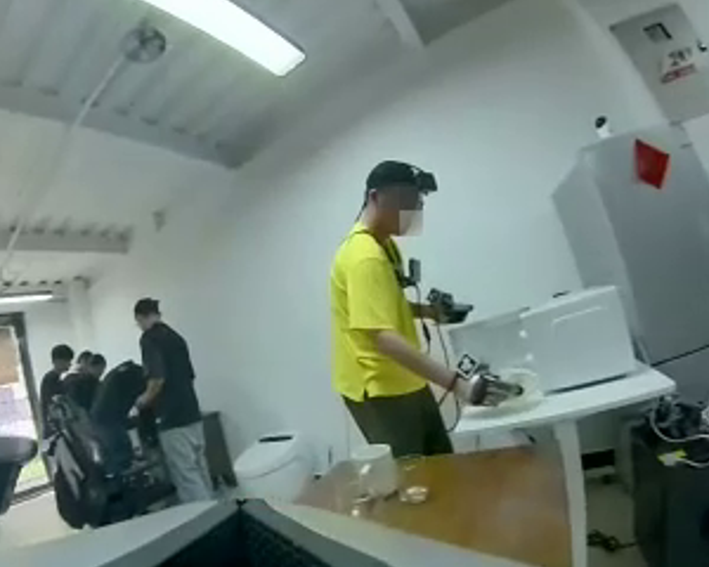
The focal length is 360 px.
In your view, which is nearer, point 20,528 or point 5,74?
point 5,74

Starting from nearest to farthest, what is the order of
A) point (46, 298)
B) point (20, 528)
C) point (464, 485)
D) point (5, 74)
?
point (464, 485)
point (5, 74)
point (20, 528)
point (46, 298)

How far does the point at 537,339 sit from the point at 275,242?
2.050 metres

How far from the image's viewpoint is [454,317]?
1497 millimetres

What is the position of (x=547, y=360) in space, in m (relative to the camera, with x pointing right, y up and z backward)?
(0.591, -0.217, -1.074)

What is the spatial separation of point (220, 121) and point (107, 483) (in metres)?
2.657

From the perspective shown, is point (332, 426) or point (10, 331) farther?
point (10, 331)

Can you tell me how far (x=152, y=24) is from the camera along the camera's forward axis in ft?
4.886

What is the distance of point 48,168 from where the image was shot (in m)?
1.996

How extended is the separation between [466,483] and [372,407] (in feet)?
1.767

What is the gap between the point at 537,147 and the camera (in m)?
1.967

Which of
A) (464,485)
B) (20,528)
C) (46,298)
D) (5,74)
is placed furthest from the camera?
(46,298)

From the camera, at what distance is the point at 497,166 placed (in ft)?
6.759

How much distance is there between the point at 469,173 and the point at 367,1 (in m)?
1.195

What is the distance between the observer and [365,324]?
110.3cm

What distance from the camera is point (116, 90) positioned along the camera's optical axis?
5.801ft

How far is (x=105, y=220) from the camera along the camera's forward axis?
3094 mm

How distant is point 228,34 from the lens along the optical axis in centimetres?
138.0

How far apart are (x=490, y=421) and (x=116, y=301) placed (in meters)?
4.236

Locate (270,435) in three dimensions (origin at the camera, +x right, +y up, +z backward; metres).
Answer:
(-0.634, -1.236, -2.673)

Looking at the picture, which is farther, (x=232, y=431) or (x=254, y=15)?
(x=232, y=431)

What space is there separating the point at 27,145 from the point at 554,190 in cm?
317.6

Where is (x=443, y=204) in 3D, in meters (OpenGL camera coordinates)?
(0.532, 0.467, -2.196)
